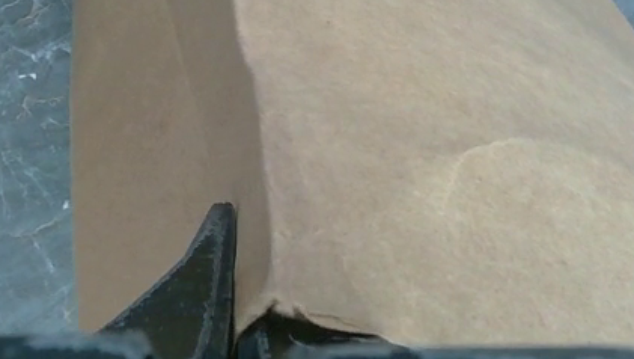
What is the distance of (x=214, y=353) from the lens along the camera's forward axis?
0.236 ft

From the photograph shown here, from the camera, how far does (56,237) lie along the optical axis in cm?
35.7

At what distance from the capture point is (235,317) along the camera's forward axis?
0.294 feet

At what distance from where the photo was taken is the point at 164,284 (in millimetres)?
97

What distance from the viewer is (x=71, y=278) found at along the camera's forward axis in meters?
0.365

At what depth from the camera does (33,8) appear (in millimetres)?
335

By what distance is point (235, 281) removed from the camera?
0.331 ft

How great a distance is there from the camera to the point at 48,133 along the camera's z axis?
0.348 metres

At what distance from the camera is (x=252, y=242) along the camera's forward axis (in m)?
0.119
